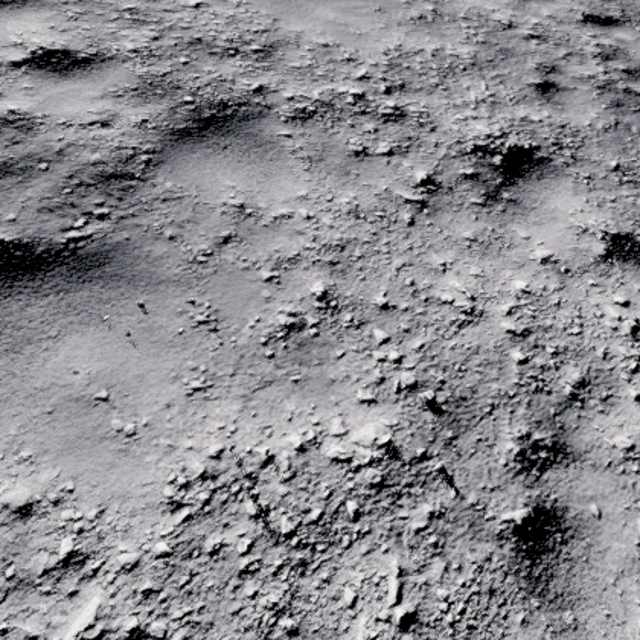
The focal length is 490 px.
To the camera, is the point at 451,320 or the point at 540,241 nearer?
the point at 451,320

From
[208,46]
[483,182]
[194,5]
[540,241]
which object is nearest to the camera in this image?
[540,241]

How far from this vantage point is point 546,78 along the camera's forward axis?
4.68m

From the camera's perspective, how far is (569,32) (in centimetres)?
547

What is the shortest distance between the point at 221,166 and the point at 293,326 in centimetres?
127

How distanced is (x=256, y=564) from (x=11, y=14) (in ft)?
14.0

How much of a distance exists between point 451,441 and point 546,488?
0.46 m

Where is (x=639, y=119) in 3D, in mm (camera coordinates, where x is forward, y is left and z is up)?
(4522, -2911, 1807)

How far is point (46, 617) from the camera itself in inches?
62.4

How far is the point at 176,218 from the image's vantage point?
2794 mm

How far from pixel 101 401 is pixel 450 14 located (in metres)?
5.19

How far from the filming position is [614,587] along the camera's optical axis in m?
1.89

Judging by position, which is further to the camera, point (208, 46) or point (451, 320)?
point (208, 46)

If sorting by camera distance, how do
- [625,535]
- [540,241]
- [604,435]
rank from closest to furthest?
[625,535] < [604,435] < [540,241]

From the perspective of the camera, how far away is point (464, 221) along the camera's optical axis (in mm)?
3184

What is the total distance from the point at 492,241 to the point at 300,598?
93.0 inches

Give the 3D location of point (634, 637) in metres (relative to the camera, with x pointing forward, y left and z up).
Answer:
(1.78, -1.22, -1.24)

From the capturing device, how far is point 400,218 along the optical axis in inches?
122

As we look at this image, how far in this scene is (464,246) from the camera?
3038 mm

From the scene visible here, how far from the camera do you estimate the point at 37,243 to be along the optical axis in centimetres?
254

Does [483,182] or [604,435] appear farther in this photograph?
[483,182]

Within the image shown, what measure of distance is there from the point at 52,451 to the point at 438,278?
2.11 m

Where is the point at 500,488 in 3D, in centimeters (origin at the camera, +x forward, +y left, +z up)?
(208, -80, -74)
